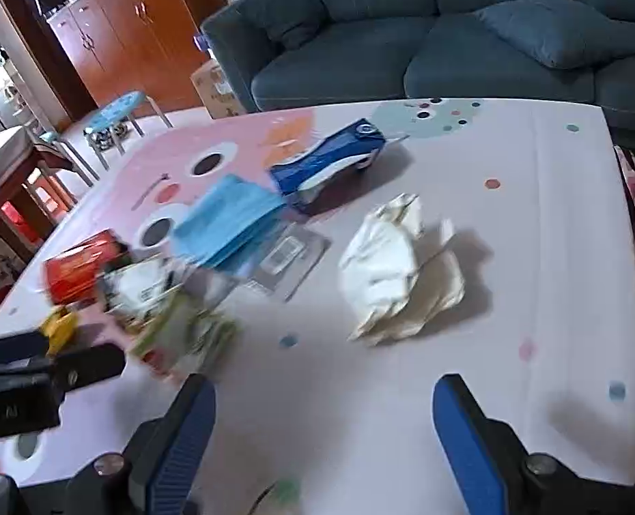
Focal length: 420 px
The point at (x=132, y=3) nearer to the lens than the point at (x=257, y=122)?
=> no
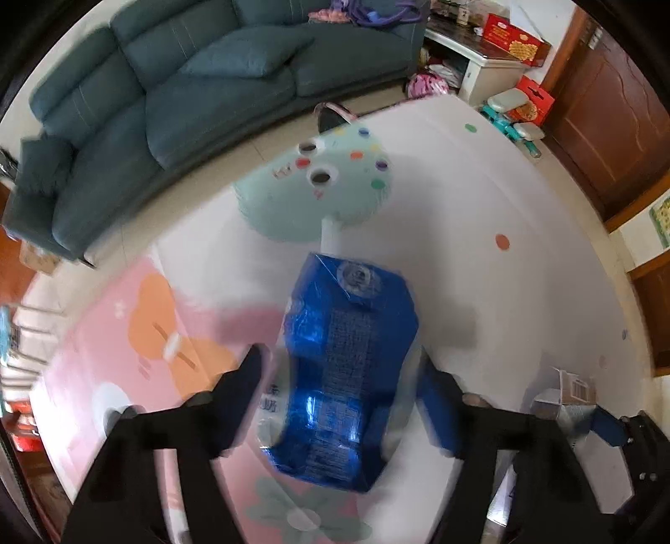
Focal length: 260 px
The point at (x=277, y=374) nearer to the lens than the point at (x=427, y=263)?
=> yes
